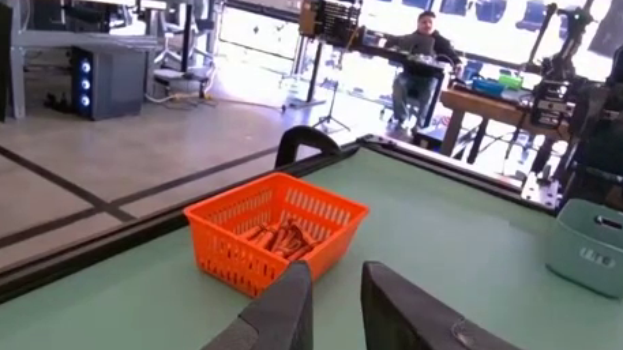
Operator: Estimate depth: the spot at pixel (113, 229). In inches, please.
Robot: 16.5 in
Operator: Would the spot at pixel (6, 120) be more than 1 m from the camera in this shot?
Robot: Yes
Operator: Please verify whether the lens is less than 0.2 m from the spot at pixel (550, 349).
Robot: No
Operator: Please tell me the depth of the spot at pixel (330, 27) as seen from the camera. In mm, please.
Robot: 3390 mm
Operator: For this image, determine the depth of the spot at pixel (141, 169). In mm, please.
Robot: 2308 mm
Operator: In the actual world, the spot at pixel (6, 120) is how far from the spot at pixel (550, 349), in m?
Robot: 3.050 m
